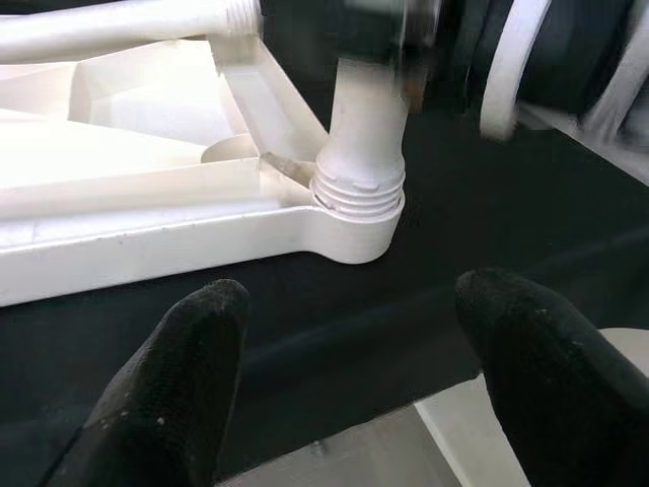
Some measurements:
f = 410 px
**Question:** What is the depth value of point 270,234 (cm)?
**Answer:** approx. 23 cm

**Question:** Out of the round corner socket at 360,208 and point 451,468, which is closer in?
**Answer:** the round corner socket at 360,208

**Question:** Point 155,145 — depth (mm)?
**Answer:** approx. 251 mm

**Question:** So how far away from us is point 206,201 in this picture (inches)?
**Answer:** approx. 9 in

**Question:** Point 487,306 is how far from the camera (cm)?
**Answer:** approx. 9 cm

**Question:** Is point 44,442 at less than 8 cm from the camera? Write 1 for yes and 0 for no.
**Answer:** 0

